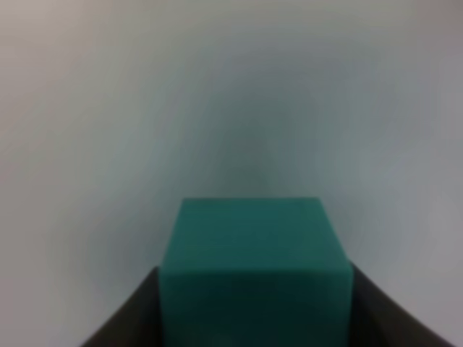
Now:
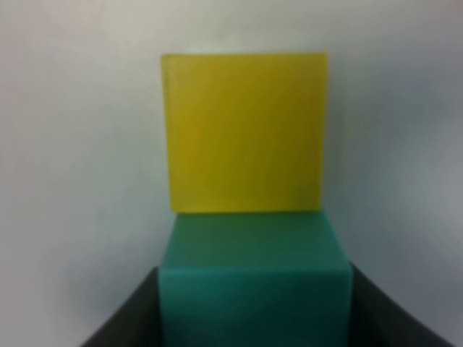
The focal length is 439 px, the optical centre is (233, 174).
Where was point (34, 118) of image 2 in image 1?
out of view
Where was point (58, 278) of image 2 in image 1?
out of view
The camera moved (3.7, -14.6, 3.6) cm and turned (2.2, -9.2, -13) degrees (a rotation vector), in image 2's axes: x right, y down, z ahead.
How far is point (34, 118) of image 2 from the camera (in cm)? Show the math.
Same point in image 1: out of view, so can't triangulate
Depth: about 14.0 cm
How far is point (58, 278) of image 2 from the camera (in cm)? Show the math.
Same point in image 1: out of view, so can't triangulate
Depth: about 15.6 cm
